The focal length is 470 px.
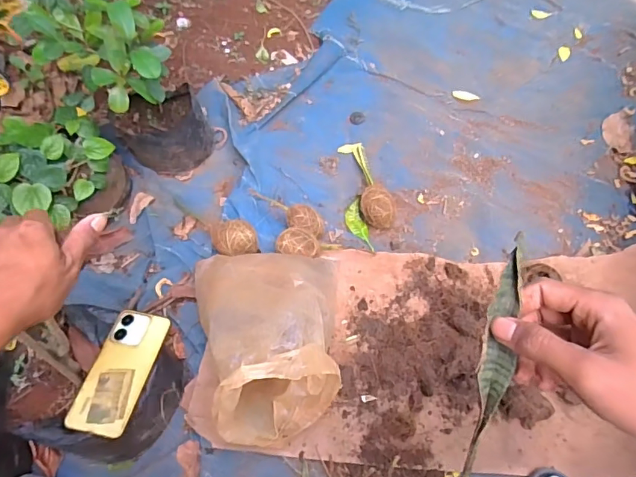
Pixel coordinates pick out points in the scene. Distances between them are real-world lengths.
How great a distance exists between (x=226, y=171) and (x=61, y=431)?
0.563 m

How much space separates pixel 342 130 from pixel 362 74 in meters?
0.166

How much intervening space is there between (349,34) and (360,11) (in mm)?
83

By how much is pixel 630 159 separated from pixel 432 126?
431 mm

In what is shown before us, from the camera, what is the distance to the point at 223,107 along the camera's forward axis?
3.273ft

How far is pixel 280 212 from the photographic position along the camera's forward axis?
0.921 m

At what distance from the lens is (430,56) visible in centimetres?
115.8

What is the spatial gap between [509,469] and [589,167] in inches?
25.91

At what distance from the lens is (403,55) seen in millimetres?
1147

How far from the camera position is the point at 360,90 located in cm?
108.9

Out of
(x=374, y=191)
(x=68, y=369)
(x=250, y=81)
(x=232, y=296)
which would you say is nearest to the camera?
(x=68, y=369)

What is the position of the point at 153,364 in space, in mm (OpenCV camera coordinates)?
(-224, 171, 637)

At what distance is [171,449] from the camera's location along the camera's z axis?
27.87 inches

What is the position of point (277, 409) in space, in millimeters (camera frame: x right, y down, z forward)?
(-60, 255, 696)

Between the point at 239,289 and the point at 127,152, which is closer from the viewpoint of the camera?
the point at 239,289

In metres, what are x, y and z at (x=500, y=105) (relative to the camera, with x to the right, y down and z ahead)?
(0.438, -0.320, 1.123)

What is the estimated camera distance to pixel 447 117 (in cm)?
110.0

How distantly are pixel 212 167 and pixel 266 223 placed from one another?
19.1 centimetres

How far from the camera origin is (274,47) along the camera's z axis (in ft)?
3.633

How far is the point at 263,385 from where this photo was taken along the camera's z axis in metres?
0.754

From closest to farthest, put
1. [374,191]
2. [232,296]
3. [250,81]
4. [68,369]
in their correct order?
[68,369]
[232,296]
[374,191]
[250,81]

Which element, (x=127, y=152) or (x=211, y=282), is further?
(x=127, y=152)

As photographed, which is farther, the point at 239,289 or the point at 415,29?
the point at 415,29
